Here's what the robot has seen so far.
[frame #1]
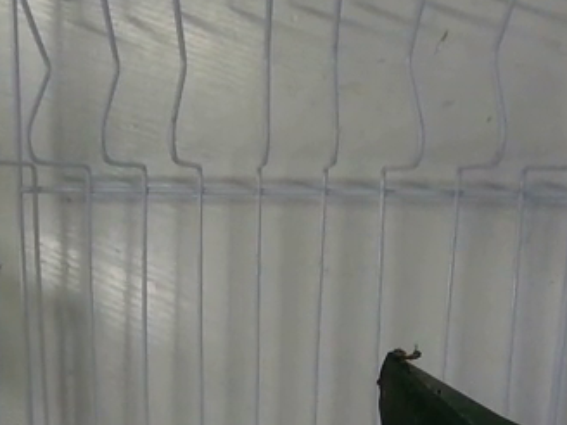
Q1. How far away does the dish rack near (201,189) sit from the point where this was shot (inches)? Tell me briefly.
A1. Around 14.2 inches.

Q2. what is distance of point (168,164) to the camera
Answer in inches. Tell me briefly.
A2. 14.4 inches or so.

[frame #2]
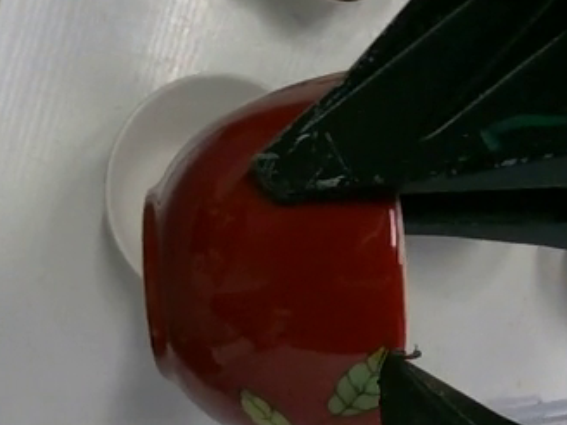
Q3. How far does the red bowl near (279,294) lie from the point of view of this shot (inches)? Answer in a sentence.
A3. I'd say 6.2 inches.

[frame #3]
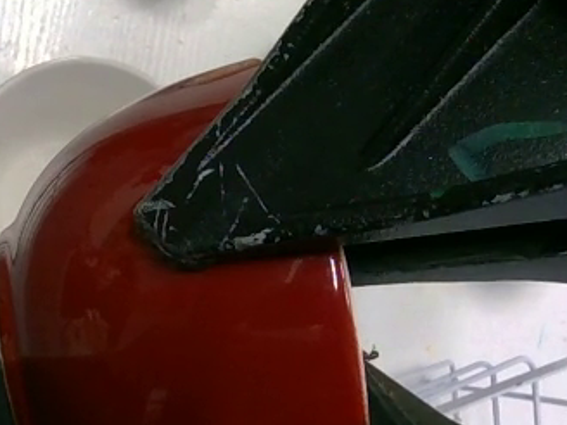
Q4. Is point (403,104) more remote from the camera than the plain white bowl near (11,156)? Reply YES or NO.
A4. NO.

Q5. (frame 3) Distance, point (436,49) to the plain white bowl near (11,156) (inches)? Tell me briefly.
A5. Roughly 10.3 inches.

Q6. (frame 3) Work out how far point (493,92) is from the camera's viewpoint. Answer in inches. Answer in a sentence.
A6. I'd estimate 4.2 inches.

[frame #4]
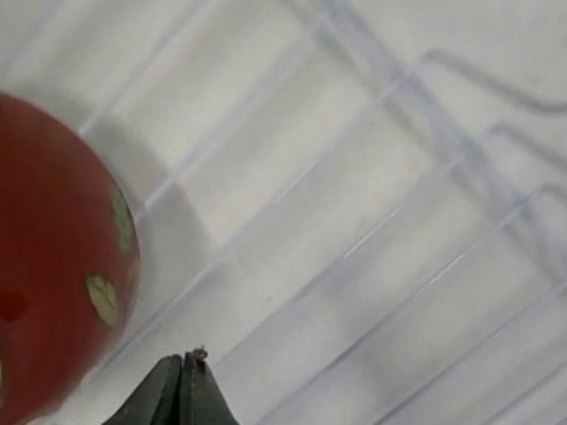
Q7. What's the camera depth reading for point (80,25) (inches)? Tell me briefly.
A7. Maybe 8.9 inches.

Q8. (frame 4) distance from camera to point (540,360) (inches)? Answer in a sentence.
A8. I'd estimate 10.9 inches.

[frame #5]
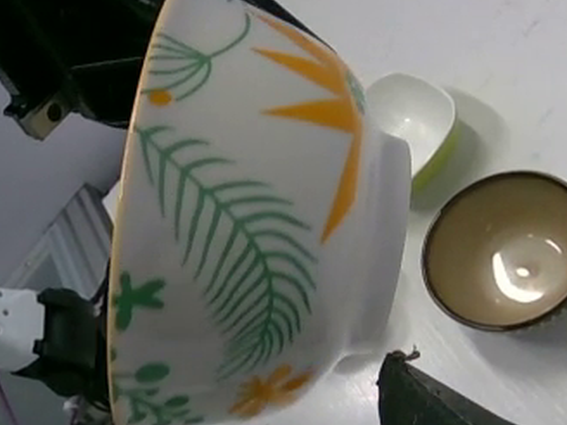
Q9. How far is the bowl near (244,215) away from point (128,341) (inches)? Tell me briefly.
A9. ~1.2 inches

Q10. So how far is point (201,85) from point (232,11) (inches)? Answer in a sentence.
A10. They're about 1.0 inches apart.

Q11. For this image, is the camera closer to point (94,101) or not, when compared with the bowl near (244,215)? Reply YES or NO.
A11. NO.

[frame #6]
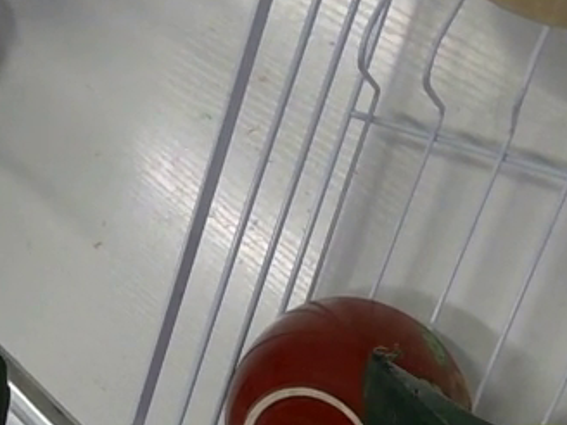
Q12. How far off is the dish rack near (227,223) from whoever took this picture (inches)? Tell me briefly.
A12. Depth: 15.3 inches.

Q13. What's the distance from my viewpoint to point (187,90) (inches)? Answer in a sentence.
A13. I'd say 15.7 inches.

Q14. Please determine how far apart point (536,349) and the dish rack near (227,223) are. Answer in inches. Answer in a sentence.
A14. I'd say 6.8 inches.

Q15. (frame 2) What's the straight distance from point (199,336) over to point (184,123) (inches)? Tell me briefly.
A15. 8.6 inches or so.

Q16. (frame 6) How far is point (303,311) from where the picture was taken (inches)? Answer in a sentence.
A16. Its depth is about 12.7 inches.

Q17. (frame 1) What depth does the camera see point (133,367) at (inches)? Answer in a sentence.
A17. It's roughly 14.8 inches from the lens.

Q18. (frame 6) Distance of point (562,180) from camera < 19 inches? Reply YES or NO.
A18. YES.

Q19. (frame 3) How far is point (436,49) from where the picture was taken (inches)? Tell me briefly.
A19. Looks like 4.4 inches.

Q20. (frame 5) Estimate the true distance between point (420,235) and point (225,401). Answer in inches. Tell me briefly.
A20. ~17.8 inches

